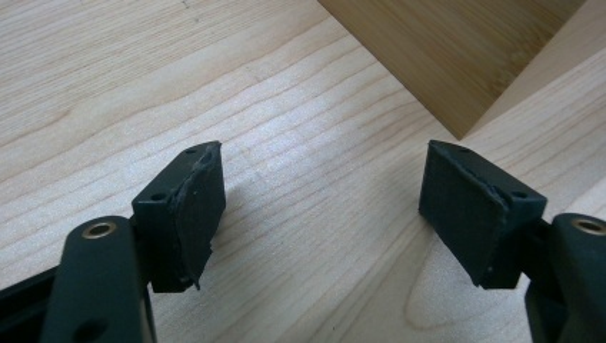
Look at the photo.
[request] So how far away from us is point (403, 70) in this picture, in mm? Answer in JSON.
[reply] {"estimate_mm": 121}
[request] How far away from the viewer does point (235, 232) sit, in mm? Answer in JSON.
[reply] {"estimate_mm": 99}
[request] What's the z-distance of point (426, 205) from the camera, in mm? Answer in JSON.
[reply] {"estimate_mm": 98}
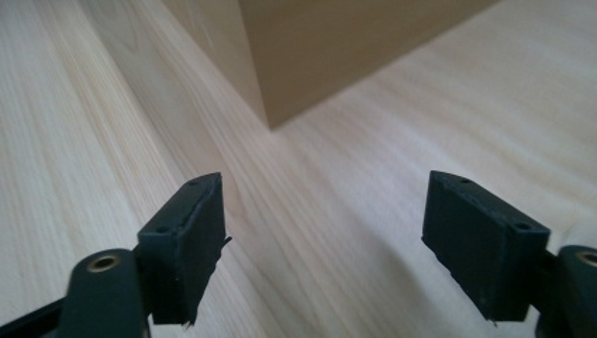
[request] So how far away from us is point (337, 64) in this picture, in mm? Answer in JSON.
[reply] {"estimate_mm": 145}
[request] How far away from the viewer does point (16, 286) sit, in mm? Answer in JSON.
[reply] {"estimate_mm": 121}
[request] What's the z-distance of point (30, 261) from the camera, in mm? Answer in JSON.
[reply] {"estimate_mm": 126}
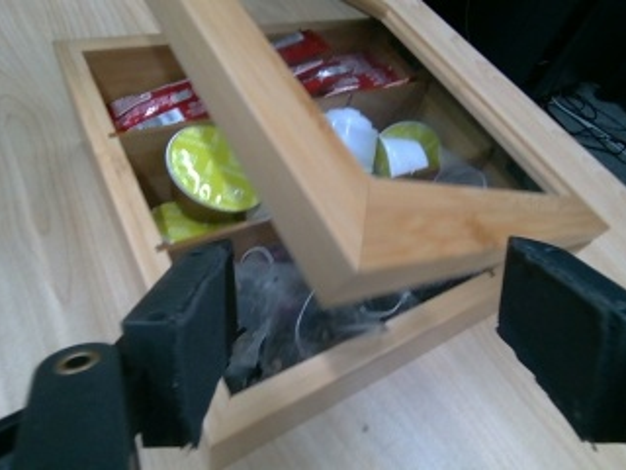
[request] So how far away from us is point (554, 79) in this picture, in mm? Answer in JSON.
[reply] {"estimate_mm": 1535}
[request] How far away from the viewer does point (300, 365) sit, in mm? Answer in JSON.
[reply] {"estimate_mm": 160}
[request] What's the z-distance of point (98, 216) from the camera, in mm? Answer in JSON.
[reply] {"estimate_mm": 264}
